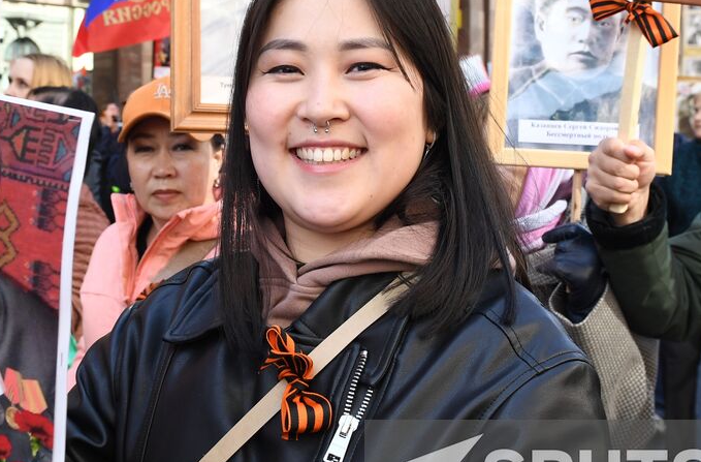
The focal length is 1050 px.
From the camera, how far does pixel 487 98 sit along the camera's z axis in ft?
9.77

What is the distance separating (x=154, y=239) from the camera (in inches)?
129

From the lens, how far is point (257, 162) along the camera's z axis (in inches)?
61.3

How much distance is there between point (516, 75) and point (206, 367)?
195cm

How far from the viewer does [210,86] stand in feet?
9.34

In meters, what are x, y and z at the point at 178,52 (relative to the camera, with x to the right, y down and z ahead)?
(-0.47, -0.48, 2.82)

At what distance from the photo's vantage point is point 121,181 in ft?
18.5

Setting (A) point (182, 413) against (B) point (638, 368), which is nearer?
(A) point (182, 413)

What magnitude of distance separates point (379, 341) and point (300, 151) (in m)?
0.30

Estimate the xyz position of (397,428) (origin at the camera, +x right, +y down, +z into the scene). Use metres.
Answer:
(0.06, 0.25, 1.36)

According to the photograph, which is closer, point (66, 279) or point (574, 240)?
point (66, 279)

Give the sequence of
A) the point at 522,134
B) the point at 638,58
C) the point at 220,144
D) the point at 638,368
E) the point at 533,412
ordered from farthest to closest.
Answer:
the point at 220,144 → the point at 522,134 → the point at 638,368 → the point at 638,58 → the point at 533,412

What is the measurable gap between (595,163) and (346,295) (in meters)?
0.95

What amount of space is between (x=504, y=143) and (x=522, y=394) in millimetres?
1752

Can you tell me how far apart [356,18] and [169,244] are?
188 cm

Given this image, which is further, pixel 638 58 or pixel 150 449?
pixel 638 58

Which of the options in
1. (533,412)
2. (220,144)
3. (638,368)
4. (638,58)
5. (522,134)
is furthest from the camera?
(220,144)

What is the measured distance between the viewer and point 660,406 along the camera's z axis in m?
6.80

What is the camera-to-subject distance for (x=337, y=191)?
58.8 inches

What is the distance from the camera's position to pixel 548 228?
10.4 ft

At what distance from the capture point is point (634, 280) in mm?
2300

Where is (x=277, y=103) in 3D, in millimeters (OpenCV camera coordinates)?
(-106, -183, 1506)

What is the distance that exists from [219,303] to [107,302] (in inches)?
74.2
